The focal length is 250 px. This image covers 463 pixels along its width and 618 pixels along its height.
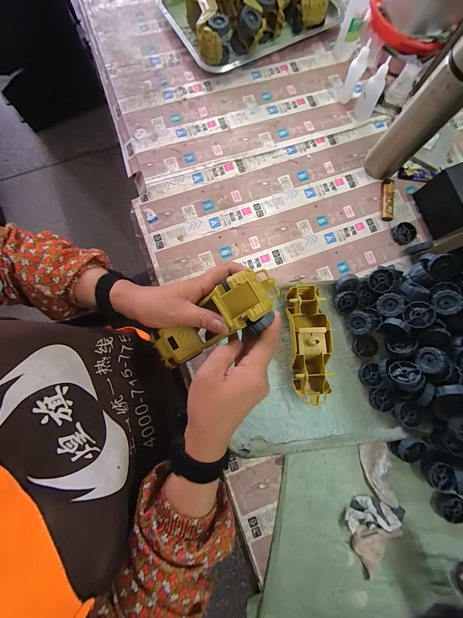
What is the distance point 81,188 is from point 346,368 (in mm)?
1487

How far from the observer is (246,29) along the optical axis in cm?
47.8

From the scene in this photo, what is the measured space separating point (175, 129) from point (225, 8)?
263 millimetres

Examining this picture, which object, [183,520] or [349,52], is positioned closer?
[183,520]

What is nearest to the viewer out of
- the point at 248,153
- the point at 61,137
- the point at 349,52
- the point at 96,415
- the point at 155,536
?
the point at 155,536

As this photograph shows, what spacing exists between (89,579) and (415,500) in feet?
1.467

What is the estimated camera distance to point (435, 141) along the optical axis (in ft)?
1.554

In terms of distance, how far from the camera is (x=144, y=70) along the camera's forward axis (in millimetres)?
520

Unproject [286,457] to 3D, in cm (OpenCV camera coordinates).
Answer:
(8.6, 23.3, 38.5)

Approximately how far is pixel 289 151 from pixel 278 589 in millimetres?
710

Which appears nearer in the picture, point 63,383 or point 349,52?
point 63,383

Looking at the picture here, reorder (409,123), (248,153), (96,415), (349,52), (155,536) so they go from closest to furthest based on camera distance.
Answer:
1. (155,536)
2. (96,415)
3. (409,123)
4. (248,153)
5. (349,52)

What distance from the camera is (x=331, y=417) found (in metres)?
0.395

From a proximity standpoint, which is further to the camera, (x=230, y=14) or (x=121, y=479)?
(x=230, y=14)

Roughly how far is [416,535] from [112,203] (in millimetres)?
1517

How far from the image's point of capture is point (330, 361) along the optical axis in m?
0.408

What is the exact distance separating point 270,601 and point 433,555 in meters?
0.248

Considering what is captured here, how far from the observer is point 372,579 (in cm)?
35.2

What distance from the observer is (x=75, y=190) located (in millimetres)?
1279

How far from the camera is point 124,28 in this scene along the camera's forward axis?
1.791 ft

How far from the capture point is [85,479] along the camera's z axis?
0.223 m

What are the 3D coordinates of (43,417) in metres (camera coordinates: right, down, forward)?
(-0.178, 0.102, 0.232)

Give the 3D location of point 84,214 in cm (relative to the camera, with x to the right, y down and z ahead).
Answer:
(-76.0, -48.9, 126.9)
